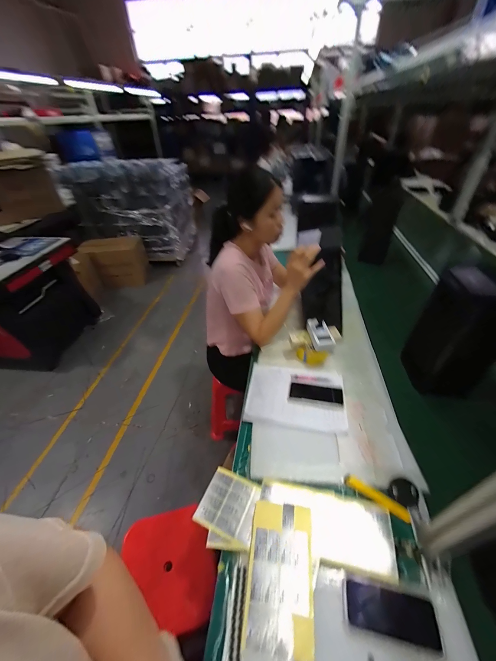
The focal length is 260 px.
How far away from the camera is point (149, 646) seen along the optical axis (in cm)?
26.5

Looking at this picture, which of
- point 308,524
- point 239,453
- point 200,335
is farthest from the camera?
point 200,335

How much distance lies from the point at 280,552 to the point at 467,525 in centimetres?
32.5

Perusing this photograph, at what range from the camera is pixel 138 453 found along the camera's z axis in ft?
4.815

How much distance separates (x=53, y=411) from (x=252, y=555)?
5.728ft

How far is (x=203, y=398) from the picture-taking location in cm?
170.0

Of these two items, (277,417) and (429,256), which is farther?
(429,256)

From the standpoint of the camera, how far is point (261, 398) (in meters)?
0.790

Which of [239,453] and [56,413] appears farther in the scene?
[56,413]

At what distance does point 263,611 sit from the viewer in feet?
1.482

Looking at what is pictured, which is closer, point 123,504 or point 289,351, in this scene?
point 289,351

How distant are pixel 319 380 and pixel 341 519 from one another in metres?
0.370

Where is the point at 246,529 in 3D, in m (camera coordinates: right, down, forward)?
(-0.002, 0.437, 0.565)

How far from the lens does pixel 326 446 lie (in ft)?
2.223

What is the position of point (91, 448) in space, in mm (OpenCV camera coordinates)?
(-899, 679, 1487)

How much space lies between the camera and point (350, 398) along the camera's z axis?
30.79 inches

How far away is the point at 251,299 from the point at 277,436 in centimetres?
43.0

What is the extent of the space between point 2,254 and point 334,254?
7.019 feet

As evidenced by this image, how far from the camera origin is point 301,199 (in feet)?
4.136

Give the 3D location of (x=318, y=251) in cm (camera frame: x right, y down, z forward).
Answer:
(21.3, -23.8, 77.8)

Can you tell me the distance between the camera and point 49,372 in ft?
6.376

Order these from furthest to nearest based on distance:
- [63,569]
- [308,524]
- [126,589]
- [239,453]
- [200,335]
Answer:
[200,335] → [239,453] → [308,524] → [126,589] → [63,569]

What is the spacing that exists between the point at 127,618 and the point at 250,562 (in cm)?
29.6
